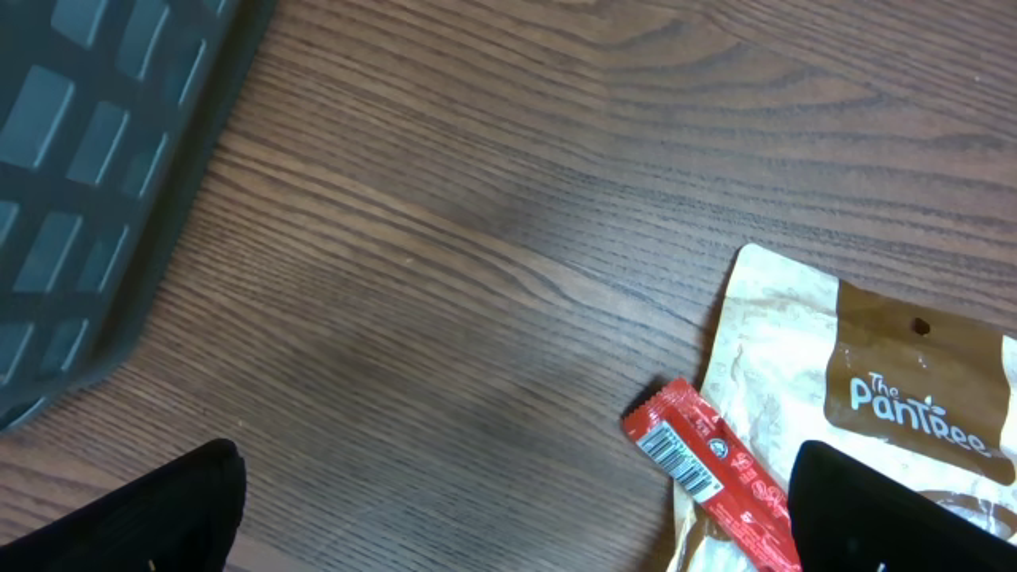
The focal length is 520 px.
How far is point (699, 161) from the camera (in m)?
0.225
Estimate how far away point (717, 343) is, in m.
0.216
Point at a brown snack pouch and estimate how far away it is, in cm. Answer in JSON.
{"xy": [849, 367], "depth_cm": 20.5}
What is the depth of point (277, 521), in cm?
22.3
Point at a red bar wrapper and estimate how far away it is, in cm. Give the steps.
Pixel: (676, 428)
Endpoints: (702, 505), (752, 456)
Size in the image = √((752 - 702)² + (505 - 456)²) = 70 px
Physical size ≈ 2.7 cm
Depth = focal length × physical size / size in the image = 520 × 2.7 / 70 = 20.1 cm
